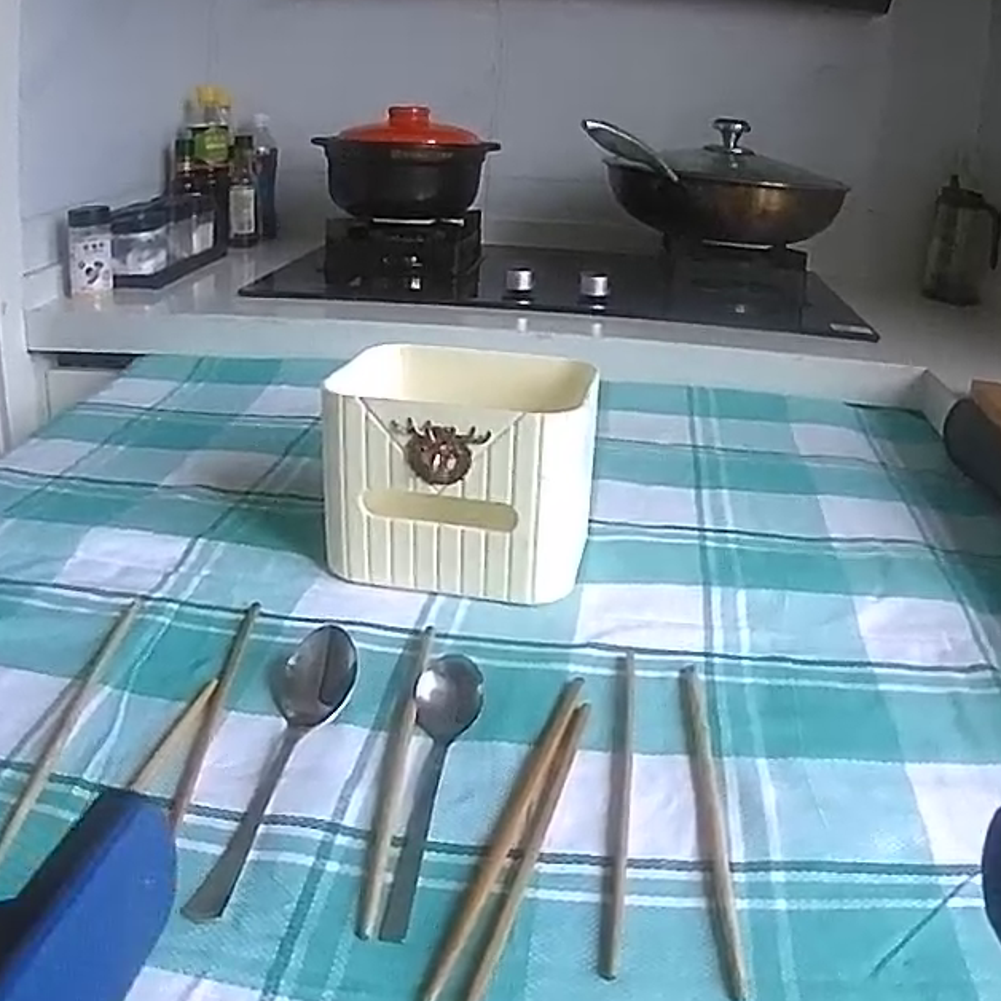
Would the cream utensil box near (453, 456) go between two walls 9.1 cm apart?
No
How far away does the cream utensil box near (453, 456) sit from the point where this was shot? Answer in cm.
57
